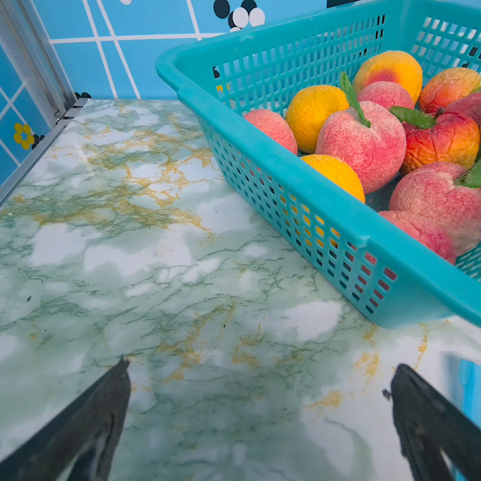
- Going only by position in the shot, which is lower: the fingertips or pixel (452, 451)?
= pixel (452, 451)
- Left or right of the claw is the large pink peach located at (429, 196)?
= right
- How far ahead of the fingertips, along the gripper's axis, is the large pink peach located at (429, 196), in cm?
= 11.0
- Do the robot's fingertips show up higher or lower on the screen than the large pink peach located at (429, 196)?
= lower
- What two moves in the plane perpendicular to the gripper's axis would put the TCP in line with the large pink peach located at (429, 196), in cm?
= right: 11.8, up: 2.2
